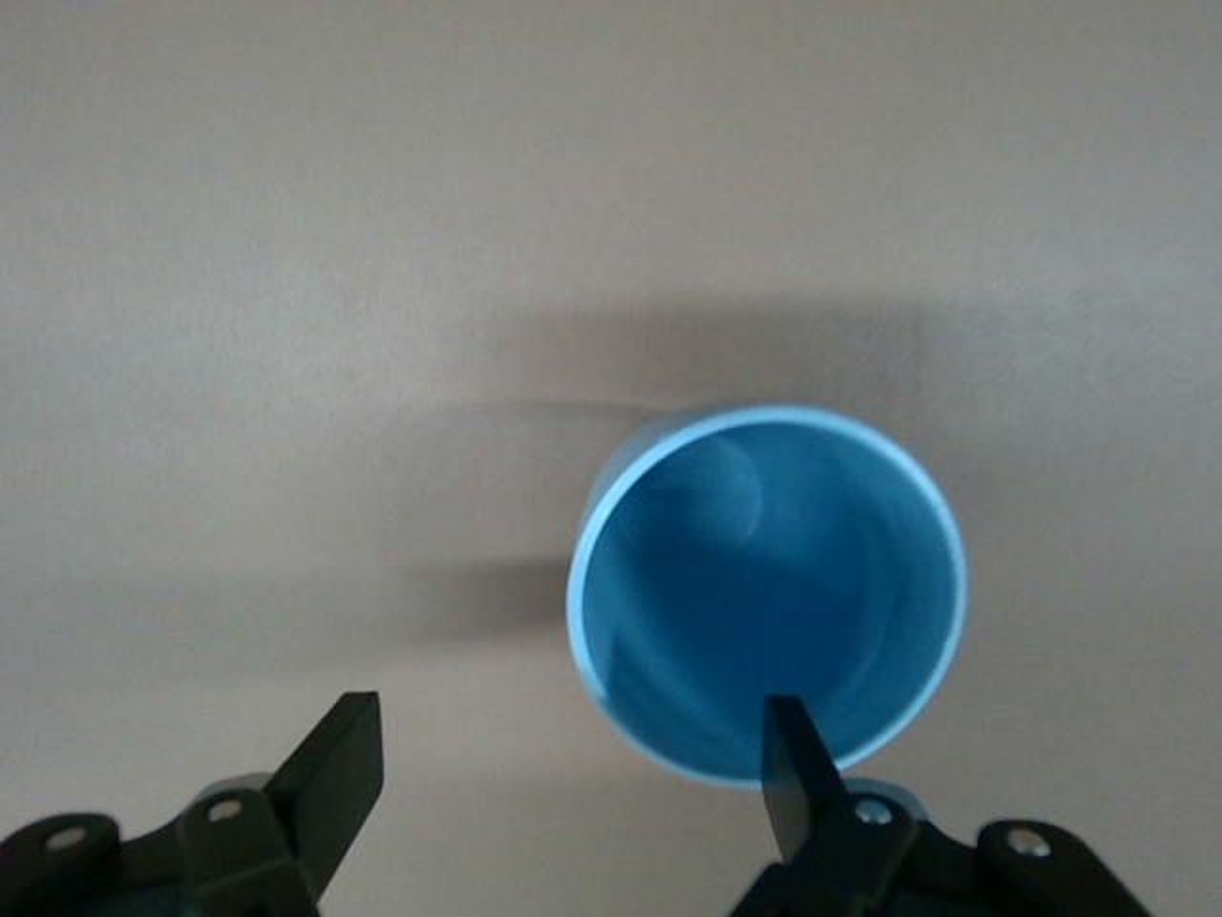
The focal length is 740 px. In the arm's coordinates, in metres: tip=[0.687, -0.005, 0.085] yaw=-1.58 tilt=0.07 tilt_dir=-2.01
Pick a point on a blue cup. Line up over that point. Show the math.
Blue cup: pixel (770, 549)
Where the gripper would land: (570, 626)
Gap right in the image ≈ 0.064 m
Gap up in the image ≈ 0.028 m
Image right, in the arm's axes = (cos(yaw), sin(yaw)) = (cos(-1.58), sin(-1.58)) = (-0.009, -1.000)
Image up, in the arm's axes = (-sin(yaw), cos(yaw)) = (1.000, -0.009)
Move = gap right × image right + gap up × image up = 0.064 × (-0.009, -1.000) + 0.028 × (1.000, -0.009) = (0.027, -0.064) m
Goal = tip + move = (0.687, -0.005) + (0.027, -0.064) = (0.714, -0.069) m
Distance to move = √(0.027² + (-0.064)²) = 0.069 m
Lined up before moving (within 0.02 m)? 0.069 ≥ 0.02, so no
